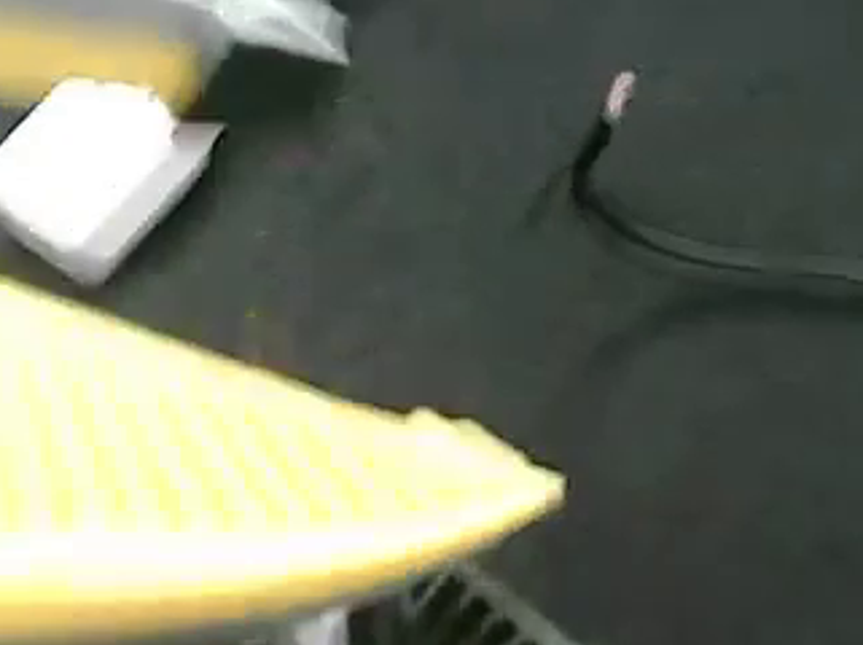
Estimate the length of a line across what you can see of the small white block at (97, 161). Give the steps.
Real size ≈ 3.5 cm
Edge pixels: (38, 105), (161, 222)
Apparent size = √((161 - 38)² + (222 - 105)²) = 170 px
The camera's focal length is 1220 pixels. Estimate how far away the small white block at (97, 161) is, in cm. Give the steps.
Distance = focal length × real size / apparent size = 1220 × 3.5 / 170 = 25.1 cm
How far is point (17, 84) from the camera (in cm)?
11.4
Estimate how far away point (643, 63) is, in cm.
28.7
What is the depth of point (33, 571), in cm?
6.4
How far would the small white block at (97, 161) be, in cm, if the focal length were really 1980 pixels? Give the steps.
Distance = focal length × real size / apparent size = 1980 × 3.5 / 170 = 40.8 cm
